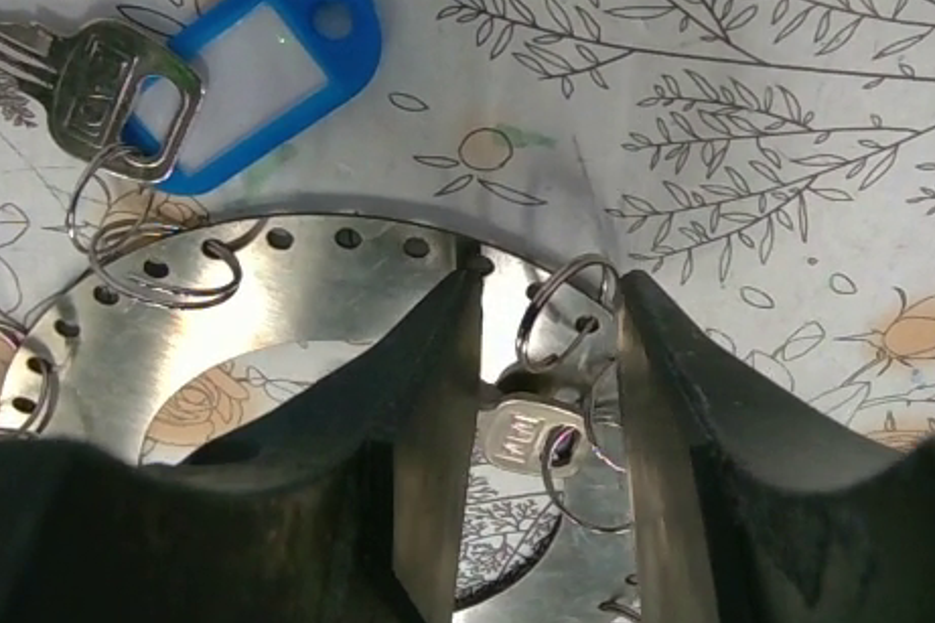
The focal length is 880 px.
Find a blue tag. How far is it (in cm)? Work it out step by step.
Position in the image: (282, 45)
Edges: (209, 9), (293, 136)
Span in pixels = sqrt((293 - 209)**2 + (136 - 9)**2) = 152 px
Actual span ~ 2.2 cm
Distance = focal length * actual span / span in pixels = 880 * 2.2 / 152 = 12.7 cm
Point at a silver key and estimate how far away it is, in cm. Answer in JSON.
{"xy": [86, 70], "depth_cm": 13.0}
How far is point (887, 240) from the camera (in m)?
0.154
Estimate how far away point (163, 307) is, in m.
0.155
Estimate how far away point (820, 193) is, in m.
0.148
